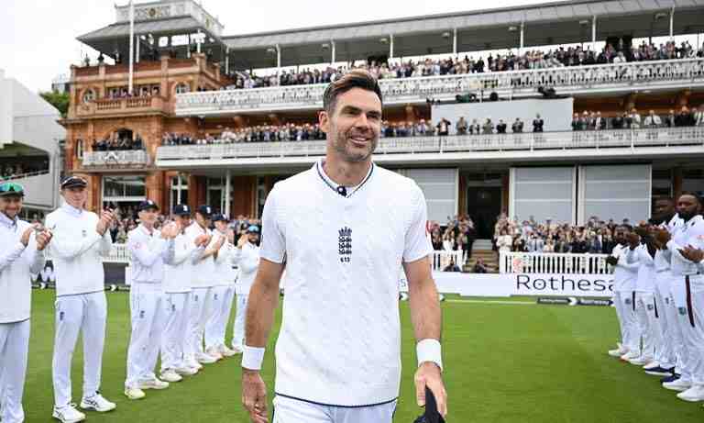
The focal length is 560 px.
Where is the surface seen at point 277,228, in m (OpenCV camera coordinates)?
(-0.37, 0.08, 2.79)

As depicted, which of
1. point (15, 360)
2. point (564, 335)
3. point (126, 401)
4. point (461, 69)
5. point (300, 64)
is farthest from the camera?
point (300, 64)

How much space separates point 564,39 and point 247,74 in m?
20.4

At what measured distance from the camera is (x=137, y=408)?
6.94 meters

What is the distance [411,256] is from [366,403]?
749 mm

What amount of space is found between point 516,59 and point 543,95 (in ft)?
10.7

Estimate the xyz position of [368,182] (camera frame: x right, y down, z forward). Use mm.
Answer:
(81, -148, 2820)

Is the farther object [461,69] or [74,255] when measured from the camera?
[461,69]

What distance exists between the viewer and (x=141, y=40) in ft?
125

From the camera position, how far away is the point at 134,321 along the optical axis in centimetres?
780

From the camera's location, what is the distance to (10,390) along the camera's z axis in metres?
6.05

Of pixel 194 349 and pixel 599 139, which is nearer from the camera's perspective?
pixel 194 349

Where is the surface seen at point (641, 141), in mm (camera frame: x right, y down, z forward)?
(13158, -3170, 25391)

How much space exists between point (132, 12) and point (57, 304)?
3279cm

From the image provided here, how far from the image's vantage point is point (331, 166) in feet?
9.33

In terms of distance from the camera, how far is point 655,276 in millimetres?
8883

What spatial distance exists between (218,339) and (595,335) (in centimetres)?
803

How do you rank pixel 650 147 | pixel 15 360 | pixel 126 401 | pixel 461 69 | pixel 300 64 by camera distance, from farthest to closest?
pixel 300 64
pixel 461 69
pixel 650 147
pixel 126 401
pixel 15 360

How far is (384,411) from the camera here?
2666 millimetres

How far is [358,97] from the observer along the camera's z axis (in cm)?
274

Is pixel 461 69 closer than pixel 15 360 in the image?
No

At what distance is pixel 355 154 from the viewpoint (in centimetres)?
273

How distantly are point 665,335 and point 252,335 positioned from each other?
863cm
